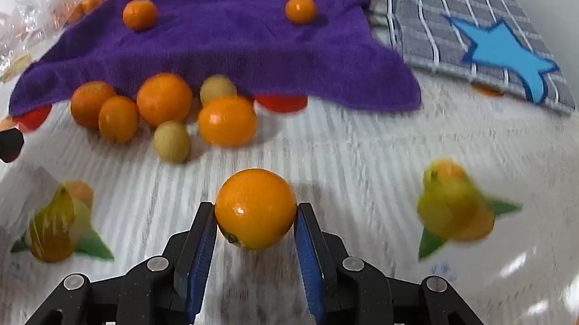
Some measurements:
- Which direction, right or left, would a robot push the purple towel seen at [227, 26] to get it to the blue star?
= right
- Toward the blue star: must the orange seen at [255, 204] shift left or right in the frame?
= right
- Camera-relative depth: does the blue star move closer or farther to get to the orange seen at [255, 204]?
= closer
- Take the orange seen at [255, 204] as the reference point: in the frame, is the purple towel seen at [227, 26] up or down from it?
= up
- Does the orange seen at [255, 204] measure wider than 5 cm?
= No
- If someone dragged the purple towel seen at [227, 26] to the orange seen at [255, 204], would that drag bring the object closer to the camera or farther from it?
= closer
